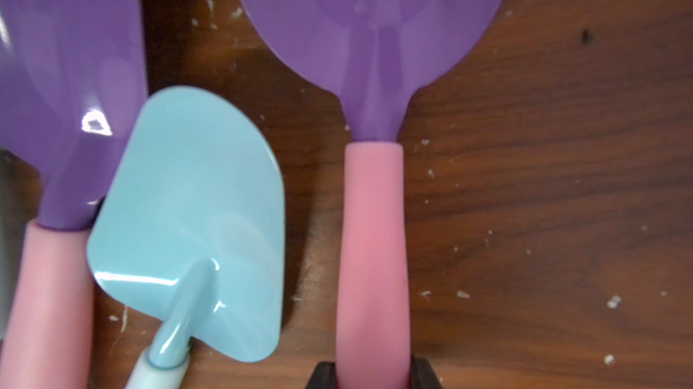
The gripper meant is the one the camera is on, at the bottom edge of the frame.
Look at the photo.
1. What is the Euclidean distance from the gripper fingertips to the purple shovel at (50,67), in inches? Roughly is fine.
5 in
